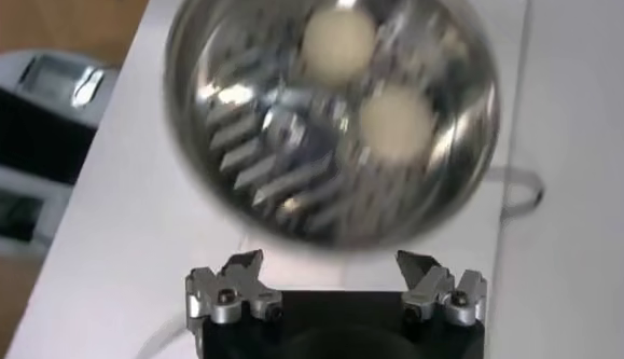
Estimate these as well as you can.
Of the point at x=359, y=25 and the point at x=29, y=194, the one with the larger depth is the point at x=29, y=194.
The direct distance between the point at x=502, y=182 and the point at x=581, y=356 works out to 26.9 cm.
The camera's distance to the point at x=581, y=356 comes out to 50.5 cm.
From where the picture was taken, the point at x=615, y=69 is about 59.9 cm away.
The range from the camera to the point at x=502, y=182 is 53.8 cm.
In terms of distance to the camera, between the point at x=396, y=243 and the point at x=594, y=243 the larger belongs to the point at x=594, y=243.
